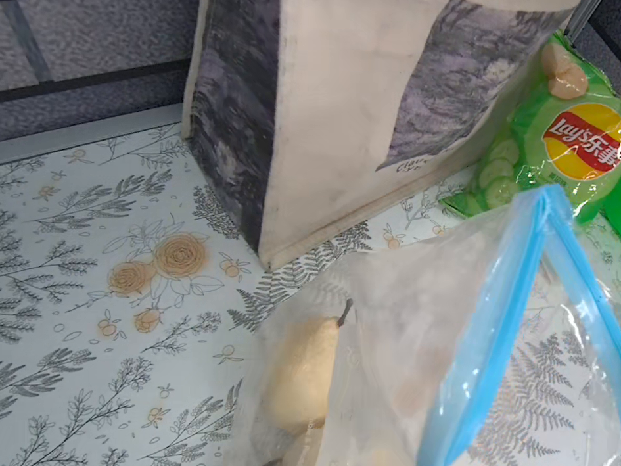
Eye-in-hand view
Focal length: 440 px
Operator: Camera-to-pixel (x=207, y=85) range? Roughly is fine. Tell me briefly.
Robot: 40 cm.
Operator: Straight-line distance, pixel (x=441, y=208) to pixel (x=278, y=267)? Roughly is fine. Tell me briefly.
Robot: Just about 19 cm.
Operator: Find the depth of pixel (x=299, y=162). Roughly is fine. Tell me briefly.
Robot: Roughly 34 cm from the viewpoint.
Operator: Not the pixel distance, the real one: how far is pixel (x=85, y=245) from pixel (x=207, y=85)? Roughly is fine. Tell me briefly.
Robot: It's about 16 cm.
